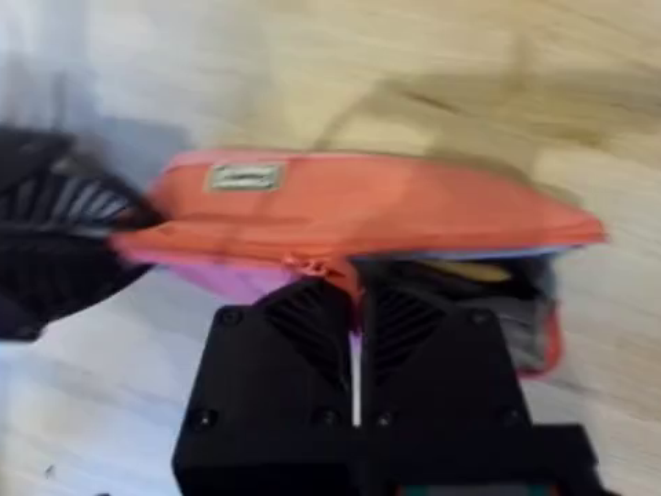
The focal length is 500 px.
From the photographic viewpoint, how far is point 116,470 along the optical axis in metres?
0.360

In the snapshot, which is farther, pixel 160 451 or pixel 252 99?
pixel 160 451

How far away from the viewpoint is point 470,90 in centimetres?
27.5

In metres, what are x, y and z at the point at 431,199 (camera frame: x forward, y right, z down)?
(0.223, 0.045, -0.022)

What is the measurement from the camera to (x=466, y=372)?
123mm

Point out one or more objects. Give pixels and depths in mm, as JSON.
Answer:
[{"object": "dark interior shows", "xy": [511, 277], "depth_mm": 264}]

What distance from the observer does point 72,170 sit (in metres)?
0.211

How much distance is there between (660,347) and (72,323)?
36.7 cm

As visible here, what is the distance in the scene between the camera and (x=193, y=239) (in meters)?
0.213

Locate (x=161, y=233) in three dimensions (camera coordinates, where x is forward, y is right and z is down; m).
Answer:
(0.218, -0.072, -0.006)

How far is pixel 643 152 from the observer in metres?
0.268

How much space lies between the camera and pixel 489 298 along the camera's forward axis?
0.260 meters

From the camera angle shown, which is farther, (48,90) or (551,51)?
(48,90)

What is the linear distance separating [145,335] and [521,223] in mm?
246

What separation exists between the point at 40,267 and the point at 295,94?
0.157m

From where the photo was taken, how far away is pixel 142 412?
347 millimetres

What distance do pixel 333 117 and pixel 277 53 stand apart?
0.158ft

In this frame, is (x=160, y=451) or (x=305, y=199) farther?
(x=160, y=451)
